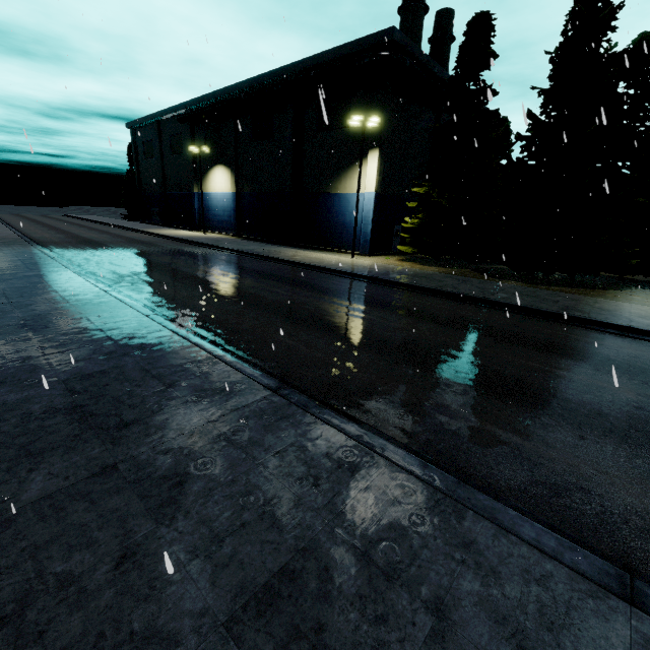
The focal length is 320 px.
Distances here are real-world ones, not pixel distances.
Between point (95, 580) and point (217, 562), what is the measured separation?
99 centimetres

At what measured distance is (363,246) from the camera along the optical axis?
2853 centimetres

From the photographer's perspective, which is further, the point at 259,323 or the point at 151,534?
the point at 259,323

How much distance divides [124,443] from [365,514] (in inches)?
129

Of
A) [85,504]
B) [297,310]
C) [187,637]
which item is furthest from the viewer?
[297,310]

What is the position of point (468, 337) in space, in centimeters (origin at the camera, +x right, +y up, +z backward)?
(443, -39, -1002)

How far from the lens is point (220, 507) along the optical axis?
352cm

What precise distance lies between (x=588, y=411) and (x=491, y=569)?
4.86 meters

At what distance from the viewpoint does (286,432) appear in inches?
189

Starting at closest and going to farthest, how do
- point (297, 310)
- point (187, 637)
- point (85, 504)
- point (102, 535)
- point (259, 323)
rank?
point (187, 637), point (102, 535), point (85, 504), point (259, 323), point (297, 310)

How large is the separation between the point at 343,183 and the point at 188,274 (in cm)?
1817

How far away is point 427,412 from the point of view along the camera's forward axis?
5957mm

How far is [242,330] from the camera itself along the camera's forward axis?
9484 millimetres

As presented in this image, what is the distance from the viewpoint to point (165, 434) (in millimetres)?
4594

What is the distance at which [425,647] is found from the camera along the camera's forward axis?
2.46 m

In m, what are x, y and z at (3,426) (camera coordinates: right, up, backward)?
(-4.52, -1.42, -4.57)

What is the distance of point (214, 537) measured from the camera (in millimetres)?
3189

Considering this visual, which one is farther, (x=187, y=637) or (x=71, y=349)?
(x=71, y=349)

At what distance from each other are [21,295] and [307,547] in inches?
504

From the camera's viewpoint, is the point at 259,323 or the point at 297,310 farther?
the point at 297,310

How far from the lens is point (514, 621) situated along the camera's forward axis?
266 centimetres

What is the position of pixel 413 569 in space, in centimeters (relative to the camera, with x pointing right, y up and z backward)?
(82, -226, -301)

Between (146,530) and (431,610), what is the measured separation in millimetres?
2719
